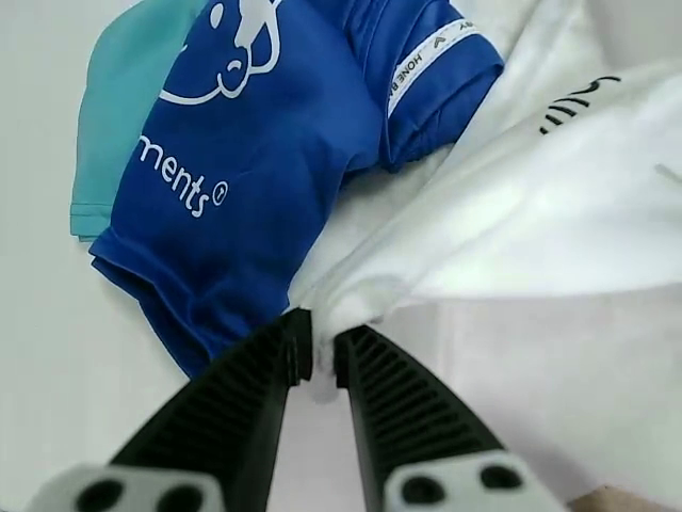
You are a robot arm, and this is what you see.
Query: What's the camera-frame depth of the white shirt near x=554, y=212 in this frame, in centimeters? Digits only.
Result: 17
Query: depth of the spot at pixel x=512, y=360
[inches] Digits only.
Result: 9
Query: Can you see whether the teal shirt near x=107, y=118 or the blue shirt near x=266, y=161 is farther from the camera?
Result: teal shirt
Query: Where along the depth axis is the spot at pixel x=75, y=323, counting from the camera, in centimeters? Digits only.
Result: 33
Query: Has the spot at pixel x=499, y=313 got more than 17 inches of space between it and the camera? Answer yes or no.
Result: No
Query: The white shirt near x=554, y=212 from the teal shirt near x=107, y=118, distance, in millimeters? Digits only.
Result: 247
